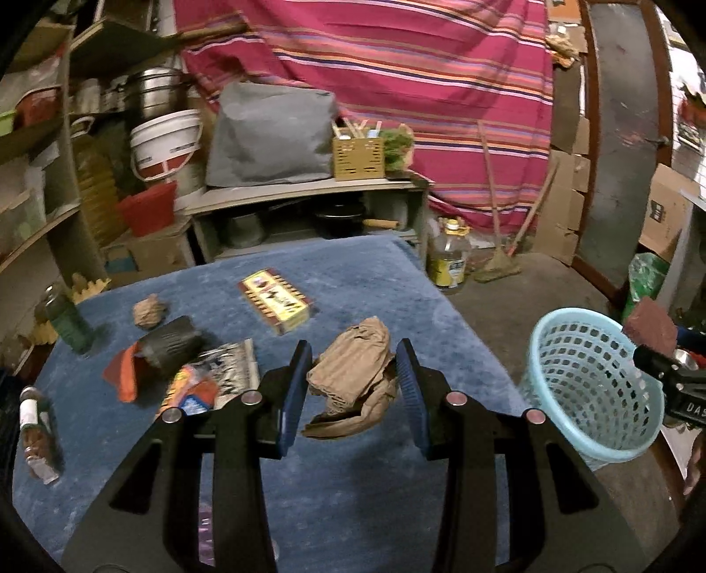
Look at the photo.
The estimated depth of the paper ball located at column 149, row 310 from the camera is 32 centimeters.
The distance from the point at column 319, row 303 to the yellow-red box located at column 276, row 303 is 6 centimeters.
Comparing the oil bottle located at column 449, row 260 and the yellow-red box located at column 276, row 303, the more distant object is the oil bottle.
From where the picture was taken, the crumpled brown paper wad located at column 353, row 375 is about 9 centimeters away.
The crumpled brown paper wad located at column 353, row 375 and the paper ball located at column 149, row 310 sit about 37 centimeters from each other.
A straight line from the blue-covered table located at column 397, row 300 to the point at column 222, row 64 would be 116 centimeters long.
When the point at column 222, row 64 and the blue-covered table located at column 397, row 300 are compared by distance to the camera, the closer is the blue-covered table located at column 397, row 300.
The point at column 460, row 135 has a depth from the camera of 111 centimeters.
